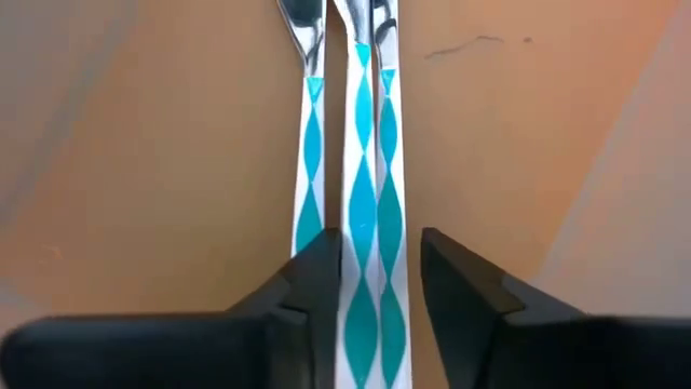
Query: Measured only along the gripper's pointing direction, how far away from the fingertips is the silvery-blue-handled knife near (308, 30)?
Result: 0.025 meters
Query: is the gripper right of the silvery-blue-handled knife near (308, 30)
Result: yes
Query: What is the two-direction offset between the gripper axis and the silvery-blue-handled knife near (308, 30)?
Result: left 0.022 meters, then up 0.065 meters
